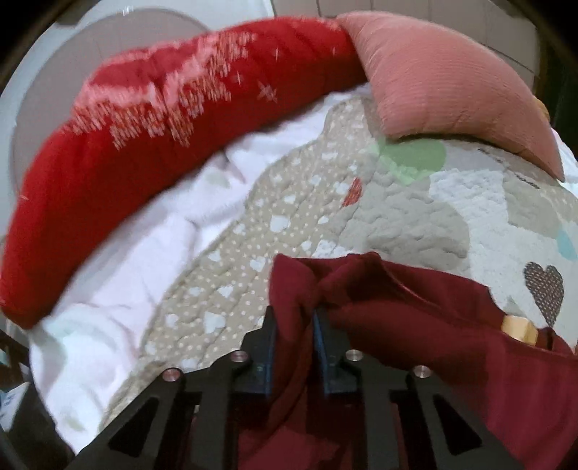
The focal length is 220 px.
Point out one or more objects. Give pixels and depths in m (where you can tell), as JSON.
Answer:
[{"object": "red patterned bolster", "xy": [144, 119], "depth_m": 0.174}, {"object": "white fleece blanket", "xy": [144, 260], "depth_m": 0.205}, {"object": "dark red garment", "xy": [379, 289], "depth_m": 0.131}, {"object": "beige dotted quilt", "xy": [289, 224], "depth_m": 0.185}, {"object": "pink pillow", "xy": [451, 83]}]

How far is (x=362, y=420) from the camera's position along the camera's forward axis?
50 millimetres

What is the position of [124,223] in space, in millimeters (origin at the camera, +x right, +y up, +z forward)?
(-215, 42, 229)

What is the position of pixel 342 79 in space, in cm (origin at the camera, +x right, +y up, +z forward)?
(9.6, 32.6, 30.7)

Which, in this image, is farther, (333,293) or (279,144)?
(279,144)

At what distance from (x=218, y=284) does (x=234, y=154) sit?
18.0cm

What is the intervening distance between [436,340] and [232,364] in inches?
4.30

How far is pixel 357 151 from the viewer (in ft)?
0.69

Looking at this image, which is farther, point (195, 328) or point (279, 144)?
point (279, 144)

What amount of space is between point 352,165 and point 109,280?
305 millimetres

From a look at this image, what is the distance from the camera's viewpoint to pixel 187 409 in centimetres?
6.0

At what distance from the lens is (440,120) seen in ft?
0.55

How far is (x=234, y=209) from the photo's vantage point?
20.6 centimetres

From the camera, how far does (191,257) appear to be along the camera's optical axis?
0.18 metres

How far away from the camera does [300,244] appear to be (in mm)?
176

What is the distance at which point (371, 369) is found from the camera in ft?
0.23

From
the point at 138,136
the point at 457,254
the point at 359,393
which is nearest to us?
the point at 359,393

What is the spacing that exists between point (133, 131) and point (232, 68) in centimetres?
15.3
